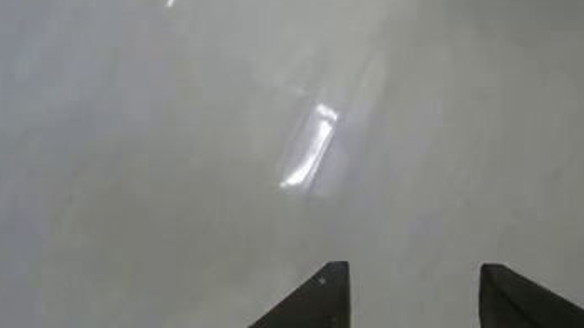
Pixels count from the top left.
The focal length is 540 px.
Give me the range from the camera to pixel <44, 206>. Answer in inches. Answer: 8.9 in from the camera.
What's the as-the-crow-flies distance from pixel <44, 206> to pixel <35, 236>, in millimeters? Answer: 12 mm
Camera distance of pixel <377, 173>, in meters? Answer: Roughly 0.247 m from the viewpoint.
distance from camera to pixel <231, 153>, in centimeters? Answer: 23.8 cm, roughly.
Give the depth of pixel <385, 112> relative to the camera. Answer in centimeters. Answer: Maybe 24.9 cm.
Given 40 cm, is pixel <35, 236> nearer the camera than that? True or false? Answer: True
